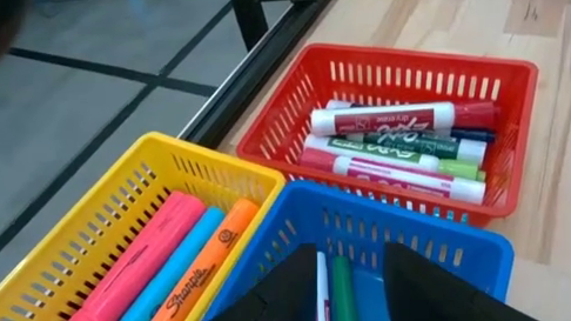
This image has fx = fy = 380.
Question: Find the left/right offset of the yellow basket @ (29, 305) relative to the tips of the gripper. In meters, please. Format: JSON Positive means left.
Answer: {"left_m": 0.169}

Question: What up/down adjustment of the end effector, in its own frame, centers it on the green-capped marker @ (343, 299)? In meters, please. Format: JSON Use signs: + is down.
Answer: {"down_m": 0.068}

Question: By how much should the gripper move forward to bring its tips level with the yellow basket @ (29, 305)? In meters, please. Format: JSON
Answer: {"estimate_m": 0.077}

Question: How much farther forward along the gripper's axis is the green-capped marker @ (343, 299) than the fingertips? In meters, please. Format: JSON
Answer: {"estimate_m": 0.078}

